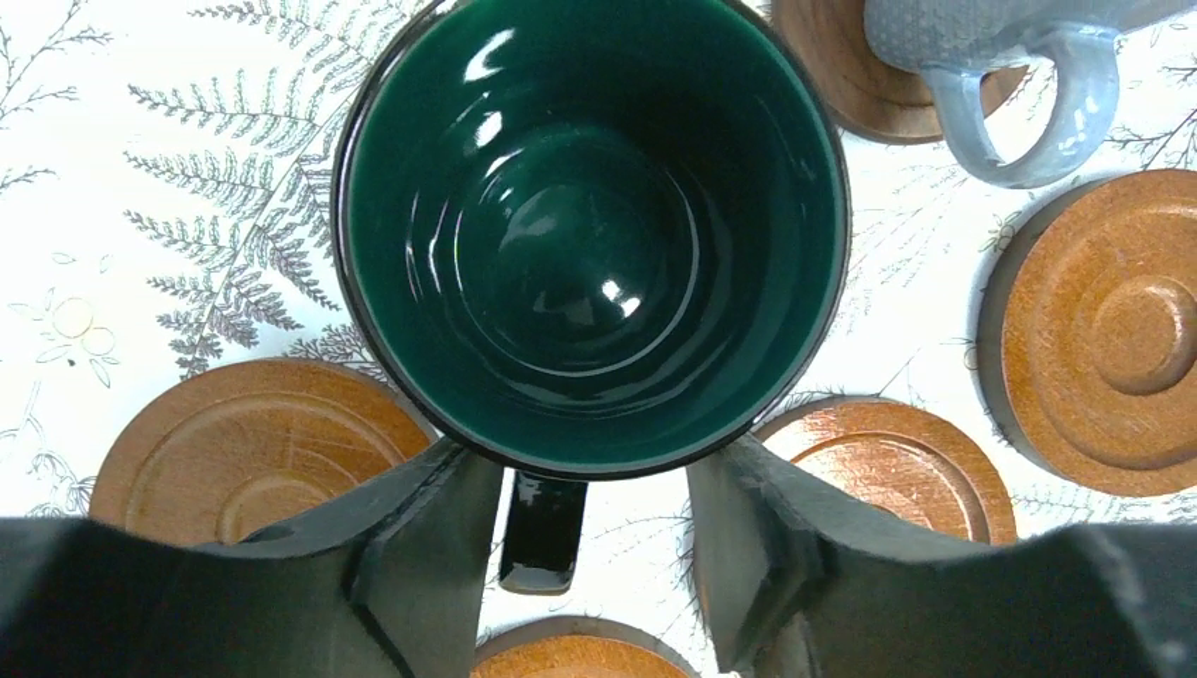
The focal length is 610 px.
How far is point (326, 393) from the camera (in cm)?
18.2
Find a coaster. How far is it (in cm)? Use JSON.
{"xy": [1086, 328], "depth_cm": 20.1}
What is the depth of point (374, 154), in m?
0.096
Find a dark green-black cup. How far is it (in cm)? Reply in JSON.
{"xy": [592, 184], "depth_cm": 12.7}
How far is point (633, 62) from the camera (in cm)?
11.0
